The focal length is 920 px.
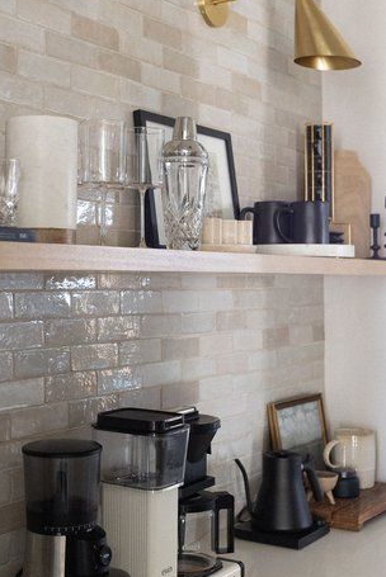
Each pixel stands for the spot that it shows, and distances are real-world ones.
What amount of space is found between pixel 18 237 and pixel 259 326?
1.38 meters

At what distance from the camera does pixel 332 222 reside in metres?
2.76

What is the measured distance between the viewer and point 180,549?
206cm

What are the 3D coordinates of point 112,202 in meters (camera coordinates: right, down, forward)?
(-0.18, -0.19, 2.00)

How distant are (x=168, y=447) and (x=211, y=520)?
54 cm

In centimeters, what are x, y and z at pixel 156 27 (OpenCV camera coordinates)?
(-9, -62, 216)

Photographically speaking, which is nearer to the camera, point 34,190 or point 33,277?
point 34,190

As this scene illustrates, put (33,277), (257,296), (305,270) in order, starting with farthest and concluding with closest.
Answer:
(257,296)
(305,270)
(33,277)

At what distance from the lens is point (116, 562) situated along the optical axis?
184 centimetres

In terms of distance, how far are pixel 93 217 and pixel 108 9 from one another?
47cm

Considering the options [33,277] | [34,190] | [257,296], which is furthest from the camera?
[257,296]

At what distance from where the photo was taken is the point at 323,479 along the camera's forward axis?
8.54ft

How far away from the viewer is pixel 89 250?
146 cm

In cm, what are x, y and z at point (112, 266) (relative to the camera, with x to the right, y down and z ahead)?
(-13, -4, 152)

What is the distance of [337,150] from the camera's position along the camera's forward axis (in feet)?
9.65

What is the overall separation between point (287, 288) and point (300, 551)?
80 cm

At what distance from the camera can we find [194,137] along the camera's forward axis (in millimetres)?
1896

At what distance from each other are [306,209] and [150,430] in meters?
0.82

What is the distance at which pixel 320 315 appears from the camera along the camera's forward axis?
117 inches

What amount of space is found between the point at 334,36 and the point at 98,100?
811 mm

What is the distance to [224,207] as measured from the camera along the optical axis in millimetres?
2405

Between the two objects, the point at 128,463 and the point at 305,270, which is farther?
the point at 305,270

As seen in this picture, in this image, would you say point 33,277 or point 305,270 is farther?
point 305,270
